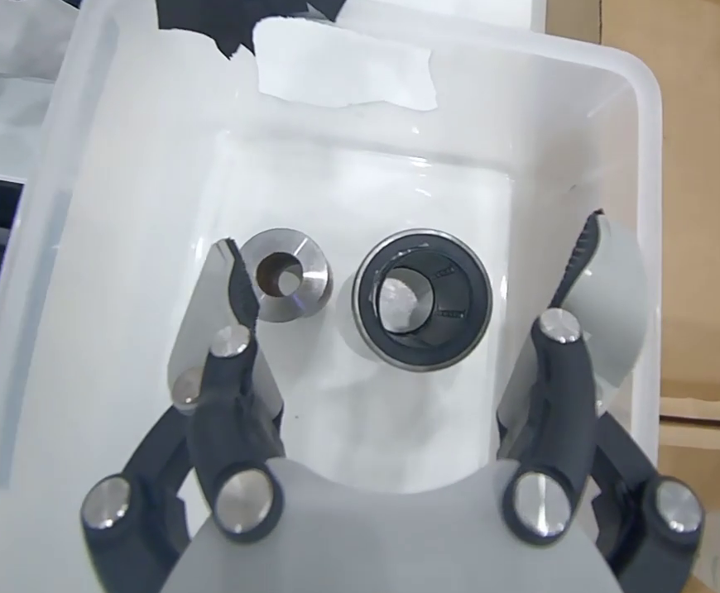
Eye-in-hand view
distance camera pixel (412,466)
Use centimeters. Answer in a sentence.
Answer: It's about 21.3 cm away.
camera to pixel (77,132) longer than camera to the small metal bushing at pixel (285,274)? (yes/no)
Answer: No.
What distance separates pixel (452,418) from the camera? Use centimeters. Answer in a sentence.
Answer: I'd estimate 21.3 cm.
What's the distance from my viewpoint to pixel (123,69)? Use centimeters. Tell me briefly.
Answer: 13.9 cm, roughly.
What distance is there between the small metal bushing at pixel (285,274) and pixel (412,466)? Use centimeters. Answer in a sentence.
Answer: They're about 12.0 cm apart.
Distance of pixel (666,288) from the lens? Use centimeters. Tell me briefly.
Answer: Looks like 21.1 cm.
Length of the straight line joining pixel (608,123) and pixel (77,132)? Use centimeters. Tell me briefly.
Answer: approx 18.5 cm
